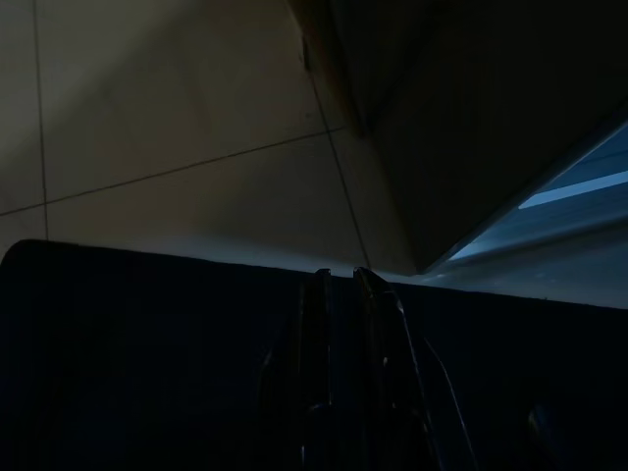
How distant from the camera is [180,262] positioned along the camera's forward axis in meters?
0.751

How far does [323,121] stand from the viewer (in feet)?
2.709

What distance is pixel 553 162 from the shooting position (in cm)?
27.6

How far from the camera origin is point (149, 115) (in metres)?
0.839

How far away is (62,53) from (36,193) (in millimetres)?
339

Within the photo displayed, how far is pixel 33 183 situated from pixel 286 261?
1.848ft

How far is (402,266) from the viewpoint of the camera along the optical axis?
2.370 ft

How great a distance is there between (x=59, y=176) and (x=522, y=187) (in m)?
0.870

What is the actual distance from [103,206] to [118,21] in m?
0.456

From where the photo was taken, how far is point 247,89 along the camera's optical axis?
2.783 ft

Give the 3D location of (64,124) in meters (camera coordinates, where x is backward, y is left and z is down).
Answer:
(-0.839, 0.552, -0.249)

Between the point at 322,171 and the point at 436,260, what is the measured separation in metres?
0.318

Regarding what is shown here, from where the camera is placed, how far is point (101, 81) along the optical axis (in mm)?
860

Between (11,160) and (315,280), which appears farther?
(11,160)

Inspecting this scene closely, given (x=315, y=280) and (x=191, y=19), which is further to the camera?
(x=191, y=19)

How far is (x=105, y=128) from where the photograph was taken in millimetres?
836

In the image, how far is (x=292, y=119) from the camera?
829 millimetres

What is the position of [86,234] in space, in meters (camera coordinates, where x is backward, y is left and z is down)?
(-0.779, 0.464, -0.009)

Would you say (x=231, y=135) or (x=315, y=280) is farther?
(x=231, y=135)

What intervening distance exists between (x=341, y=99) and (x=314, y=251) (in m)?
0.279

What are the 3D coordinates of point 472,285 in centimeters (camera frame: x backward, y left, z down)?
(-69.5, -27.3, 8.3)
